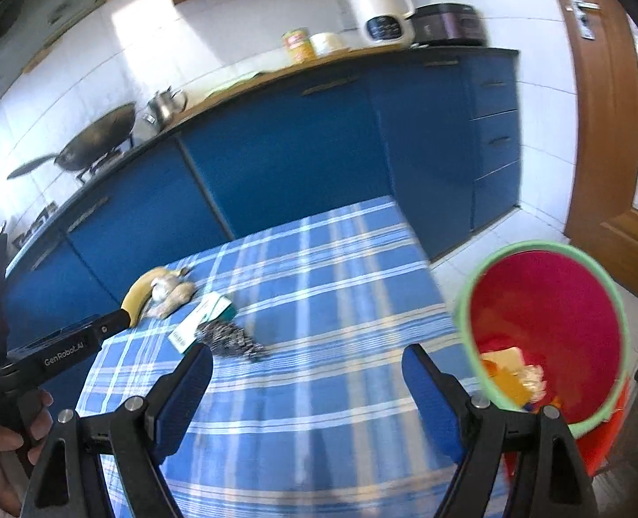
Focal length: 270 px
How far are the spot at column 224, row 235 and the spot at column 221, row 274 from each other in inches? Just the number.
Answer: 10.5
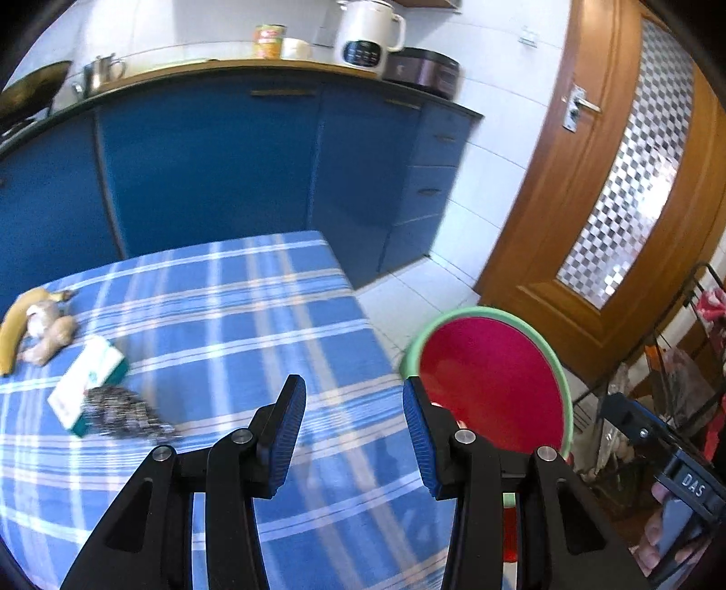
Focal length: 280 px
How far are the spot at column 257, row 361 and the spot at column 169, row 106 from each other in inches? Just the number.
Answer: 18.0
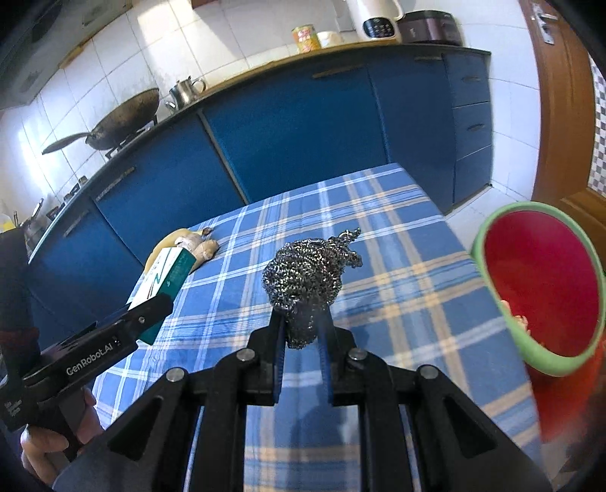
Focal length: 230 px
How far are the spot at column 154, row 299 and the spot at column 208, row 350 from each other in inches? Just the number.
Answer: 4.1
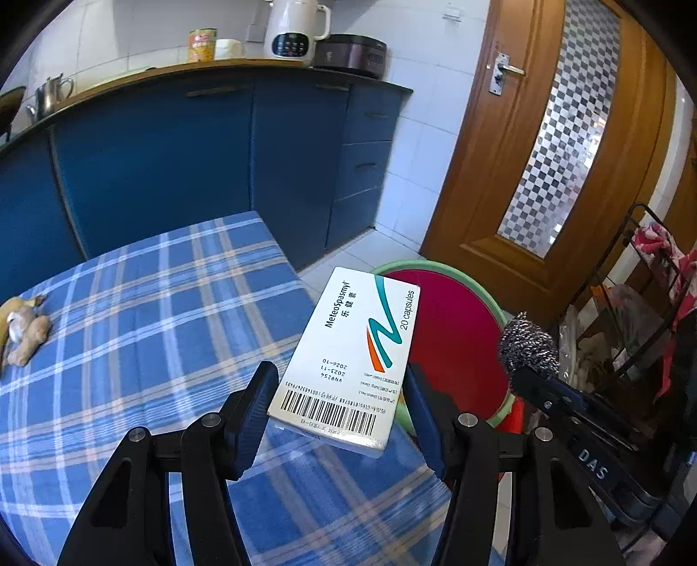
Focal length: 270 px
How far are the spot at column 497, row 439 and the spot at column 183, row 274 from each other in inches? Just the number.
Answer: 12.7
